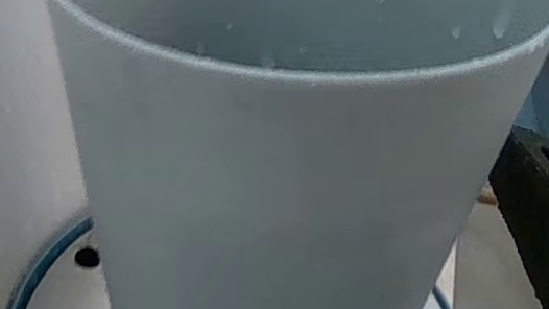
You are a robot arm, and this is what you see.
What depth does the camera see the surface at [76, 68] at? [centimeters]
8.8 centimeters
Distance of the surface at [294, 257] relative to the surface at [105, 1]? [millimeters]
57 millimeters
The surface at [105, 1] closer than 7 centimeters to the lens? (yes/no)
no
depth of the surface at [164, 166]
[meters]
0.088 meters
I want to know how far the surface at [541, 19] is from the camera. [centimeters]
10.2 centimeters
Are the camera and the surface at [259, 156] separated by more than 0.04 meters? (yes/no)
yes
